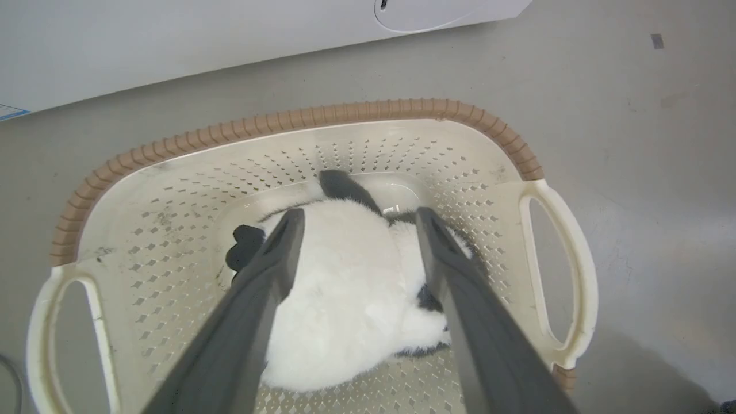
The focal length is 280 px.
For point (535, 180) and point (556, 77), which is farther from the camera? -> Point (556, 77).
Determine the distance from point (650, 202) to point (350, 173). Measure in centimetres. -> Roughly 36.8cm.
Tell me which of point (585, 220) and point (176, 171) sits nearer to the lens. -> Point (176, 171).
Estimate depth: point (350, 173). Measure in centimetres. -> Roughly 30.1cm.
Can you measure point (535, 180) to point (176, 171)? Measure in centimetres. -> Roughly 23.9cm.
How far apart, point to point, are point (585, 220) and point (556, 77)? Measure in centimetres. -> Roughly 17.7cm.
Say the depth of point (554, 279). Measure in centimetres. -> Roughly 32.5cm.
